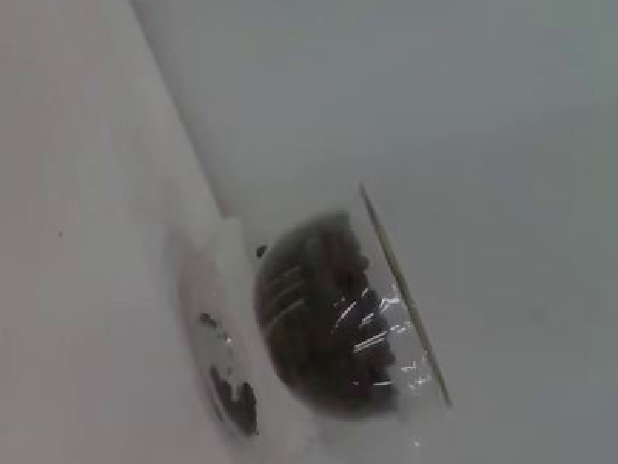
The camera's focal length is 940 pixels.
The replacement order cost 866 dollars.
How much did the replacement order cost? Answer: The replacement order cost 866 dollars.
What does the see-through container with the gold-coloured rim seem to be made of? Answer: Clear glass or plastic
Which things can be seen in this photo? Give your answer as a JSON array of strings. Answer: ["clear bowl-like container", "dark contents", "loose dark bits", "pale surface"]
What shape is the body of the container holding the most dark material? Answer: Rounded, like a bowl
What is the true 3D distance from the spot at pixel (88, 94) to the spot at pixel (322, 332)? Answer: 11.5 cm.
